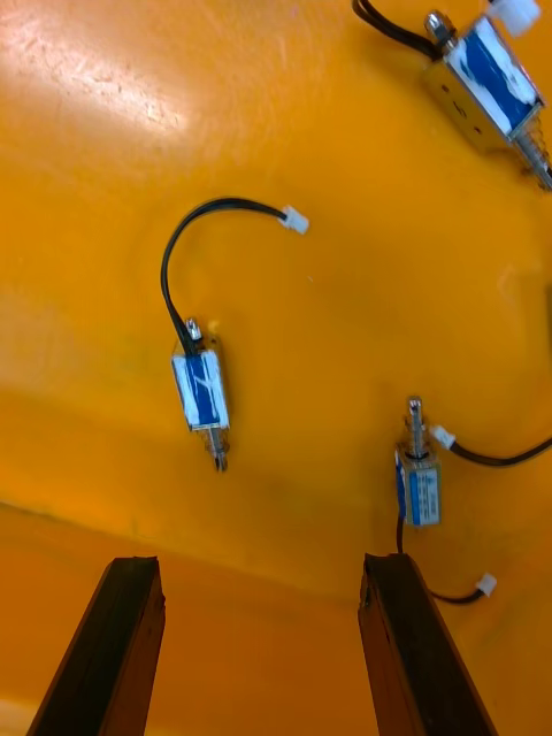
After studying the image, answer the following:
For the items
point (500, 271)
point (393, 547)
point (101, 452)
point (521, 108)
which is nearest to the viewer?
point (521, 108)

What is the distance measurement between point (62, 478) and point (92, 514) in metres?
0.020

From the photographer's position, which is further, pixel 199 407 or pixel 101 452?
pixel 101 452

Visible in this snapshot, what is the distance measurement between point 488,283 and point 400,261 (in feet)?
0.105

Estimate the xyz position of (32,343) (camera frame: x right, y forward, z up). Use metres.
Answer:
(-0.082, 0.159, 0.005)

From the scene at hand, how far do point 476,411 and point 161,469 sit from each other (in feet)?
0.410

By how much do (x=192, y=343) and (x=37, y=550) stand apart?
107mm

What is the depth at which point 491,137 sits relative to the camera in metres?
0.128

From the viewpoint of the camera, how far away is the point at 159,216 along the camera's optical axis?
0.144m

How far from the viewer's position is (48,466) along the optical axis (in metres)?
0.179

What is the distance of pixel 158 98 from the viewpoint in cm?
13.2

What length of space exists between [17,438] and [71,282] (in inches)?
2.70

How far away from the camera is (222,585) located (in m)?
0.194

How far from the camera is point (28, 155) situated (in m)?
0.136

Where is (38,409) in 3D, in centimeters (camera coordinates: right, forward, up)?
(-8.5, 17.0, -2.0)

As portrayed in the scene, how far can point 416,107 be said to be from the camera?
13.4cm

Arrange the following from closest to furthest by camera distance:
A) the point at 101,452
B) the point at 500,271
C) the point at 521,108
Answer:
1. the point at 521,108
2. the point at 500,271
3. the point at 101,452

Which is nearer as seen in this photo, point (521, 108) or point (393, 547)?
point (521, 108)

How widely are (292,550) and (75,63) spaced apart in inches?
7.66

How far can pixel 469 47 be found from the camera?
0.383 ft

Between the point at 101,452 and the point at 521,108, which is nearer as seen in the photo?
the point at 521,108

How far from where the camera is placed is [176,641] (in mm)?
166

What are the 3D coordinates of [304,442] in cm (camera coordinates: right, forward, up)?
(1.5, 17.7, -3.3)
